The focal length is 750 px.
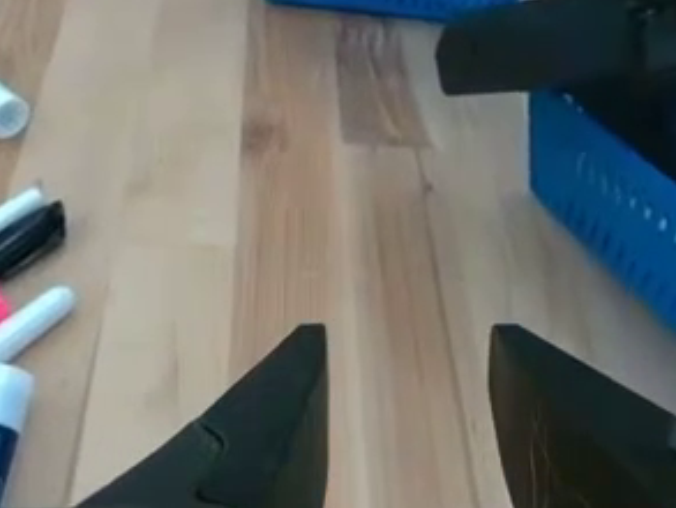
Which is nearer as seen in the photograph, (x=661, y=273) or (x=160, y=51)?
(x=661, y=273)

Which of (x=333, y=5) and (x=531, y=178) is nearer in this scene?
(x=531, y=178)

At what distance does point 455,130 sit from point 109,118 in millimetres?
151

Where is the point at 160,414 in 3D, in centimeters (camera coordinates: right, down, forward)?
(-5.6, 5.0, 23.7)

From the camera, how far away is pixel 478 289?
0.283 metres

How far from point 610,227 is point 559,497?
0.216 m

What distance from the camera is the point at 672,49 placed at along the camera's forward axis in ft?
0.750

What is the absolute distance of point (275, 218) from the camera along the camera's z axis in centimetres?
29.2

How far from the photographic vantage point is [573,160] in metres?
0.283

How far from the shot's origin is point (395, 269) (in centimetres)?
28.4

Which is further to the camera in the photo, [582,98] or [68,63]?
[68,63]

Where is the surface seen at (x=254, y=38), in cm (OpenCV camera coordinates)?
(-4.0, -10.5, 36.0)

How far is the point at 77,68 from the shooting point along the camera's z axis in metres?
0.332

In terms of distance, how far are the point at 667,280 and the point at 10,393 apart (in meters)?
0.219

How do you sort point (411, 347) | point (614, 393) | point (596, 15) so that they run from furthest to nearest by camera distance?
point (411, 347) → point (596, 15) → point (614, 393)

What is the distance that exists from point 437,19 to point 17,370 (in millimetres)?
266

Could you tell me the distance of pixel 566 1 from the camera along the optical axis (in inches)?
9.21

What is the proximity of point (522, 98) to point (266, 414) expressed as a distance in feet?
1.018

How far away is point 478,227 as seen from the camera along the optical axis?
30.2 cm

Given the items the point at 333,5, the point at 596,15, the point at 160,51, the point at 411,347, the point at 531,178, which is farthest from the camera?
the point at 333,5

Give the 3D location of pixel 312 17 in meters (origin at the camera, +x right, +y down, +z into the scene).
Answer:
(-0.013, -0.120, 0.377)

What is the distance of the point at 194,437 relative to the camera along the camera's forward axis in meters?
0.072

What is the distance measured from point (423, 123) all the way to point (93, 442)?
0.637ft
